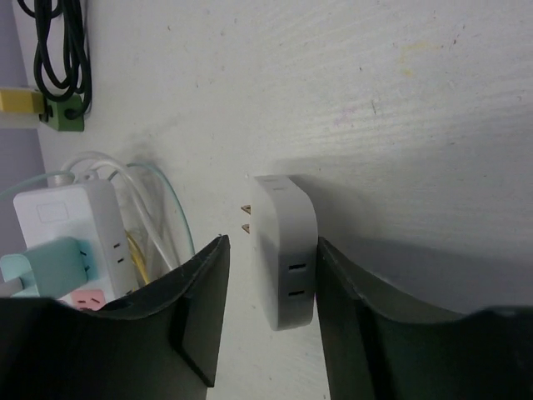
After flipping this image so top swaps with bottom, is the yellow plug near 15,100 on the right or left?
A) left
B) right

A) left

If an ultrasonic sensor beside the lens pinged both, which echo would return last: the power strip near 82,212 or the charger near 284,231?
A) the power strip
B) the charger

A) the power strip

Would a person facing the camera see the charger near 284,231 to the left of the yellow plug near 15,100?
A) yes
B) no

A) yes

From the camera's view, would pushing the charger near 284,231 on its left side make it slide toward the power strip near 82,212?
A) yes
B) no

B) no

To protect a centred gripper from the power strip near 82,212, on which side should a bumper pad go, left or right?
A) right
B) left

B) left

